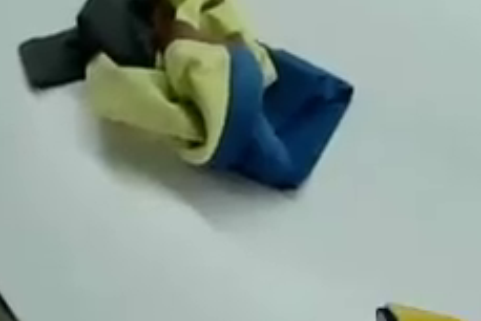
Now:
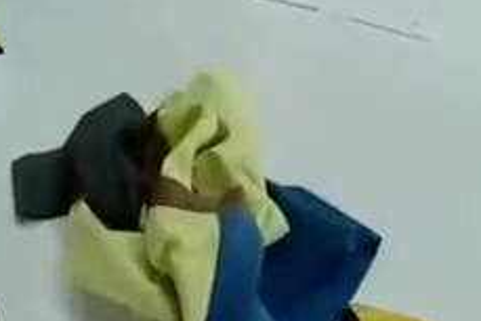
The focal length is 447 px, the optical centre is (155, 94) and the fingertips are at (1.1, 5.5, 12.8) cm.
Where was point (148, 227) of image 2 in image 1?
[167, 61]
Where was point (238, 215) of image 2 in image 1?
[241, 49]
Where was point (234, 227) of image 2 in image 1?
[239, 59]
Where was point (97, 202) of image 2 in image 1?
[115, 53]
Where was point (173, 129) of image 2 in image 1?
out of view
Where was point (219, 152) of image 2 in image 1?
[216, 14]
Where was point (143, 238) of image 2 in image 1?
[163, 70]
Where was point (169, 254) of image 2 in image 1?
[189, 75]
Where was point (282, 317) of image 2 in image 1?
[283, 138]
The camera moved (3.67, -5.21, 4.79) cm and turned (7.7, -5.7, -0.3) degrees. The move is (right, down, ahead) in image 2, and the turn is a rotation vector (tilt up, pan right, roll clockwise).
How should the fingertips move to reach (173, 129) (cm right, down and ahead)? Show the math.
Same point in image 1: out of view, so can't triangulate
Depth by eye ≈ 27.4 cm
Right of the camera = (x − centre x) × depth / focal length = (173 − 155) × 27.4 / 447 = 1.1 cm
Down from the camera = (y − centre y) × depth / focal length = (129 − 94) × 27.4 / 447 = 2.1 cm
From the fingertips = (right, down, depth) − fingertips = (1.1, 2.1, 27.4) − (1.1, 5.5, 12.8) = (0.0, -3.4, 14.6) cm
If I closed now, would that point be between the fingertips? no
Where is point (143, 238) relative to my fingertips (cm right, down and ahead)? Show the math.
Same point in image 1: (163, 70)
Lens distortion: small
With the camera's turn undone = (163, 70) rotated by (-7.7, 5.7, 0.3) degrees = (208, 130)
Parallax in y = 130 − 238 = -108 px
Pixels from centre = 130 − 94 = 36 px
Depth = (focal length × move down − pixels from centre × move ahead) / parallax = (447 × (-5.21) − 36 × 4.79) / (-108) = (-2328.87 − 172.44) / (-108) = -2501.31 / (-108) = 23.2 cm
Right of the camera ≈ -0.6 cm
Down from the camera ≈ 7.7 cm
From the fingertips = (right, down, depth) − fingertips = (-0.6, 7.7, 23.2) − (1.1, 5.5, 12.8) = (-1.7, 2.2, 10.4) cm
If I closed now, would that point be between the fingertips? no
